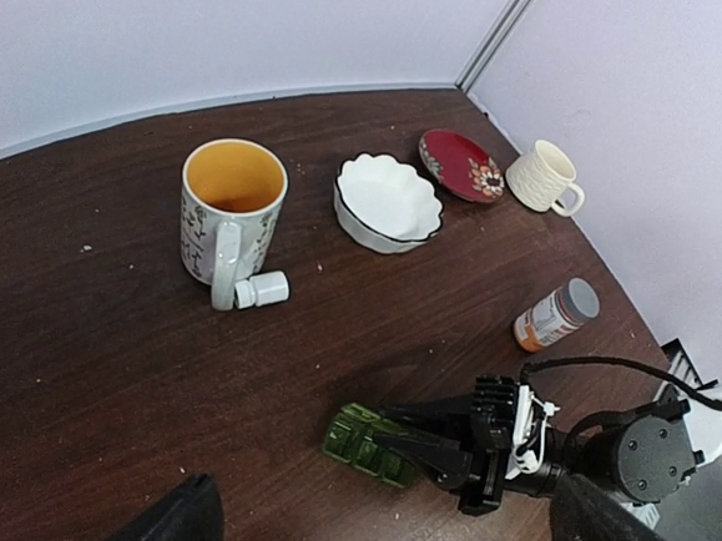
### Which one's further back, the spot at pixel (545,238) or the spot at pixel (332,294)?
The spot at pixel (545,238).

### Measure the spot at pixel (125,171) to the spot at pixel (135,109), straight line. A rough figure will do.
0.12 m.

### So how far away from us is the spot at pixel (673,259) in this picture? A rough figure will do.
0.62 m.

### Compute the depth of the spot at pixel (125,171) in camera coordinates. A rough figure will do.
0.43 m.

### Tell me the distance from the viewpoint to the spot at pixel (644,76). A rough figure will do.
0.57 m.

### What distance separates the spot at pixel (135,109) from the camera? A rough figure will do.
0.48 m.

### From the camera, how far is the spot at pixel (570,167)? A rough figure will do.
0.65 m.

